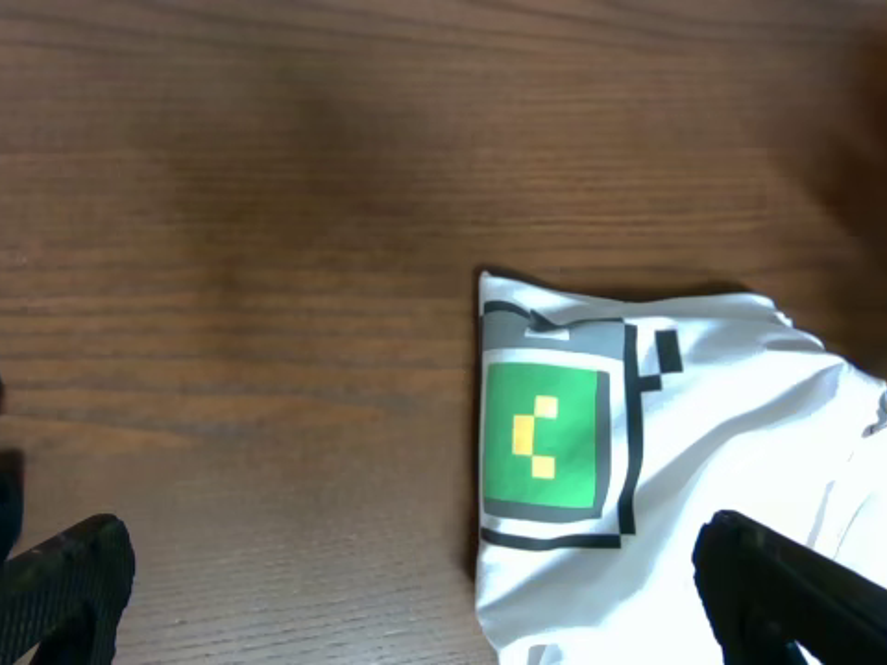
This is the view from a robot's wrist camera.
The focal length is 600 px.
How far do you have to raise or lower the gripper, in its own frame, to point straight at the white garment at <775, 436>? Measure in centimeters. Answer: 8.0 cm down
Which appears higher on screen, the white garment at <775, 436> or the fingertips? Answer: the white garment at <775, 436>
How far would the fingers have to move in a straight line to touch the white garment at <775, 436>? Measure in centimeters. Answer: 22.2 cm
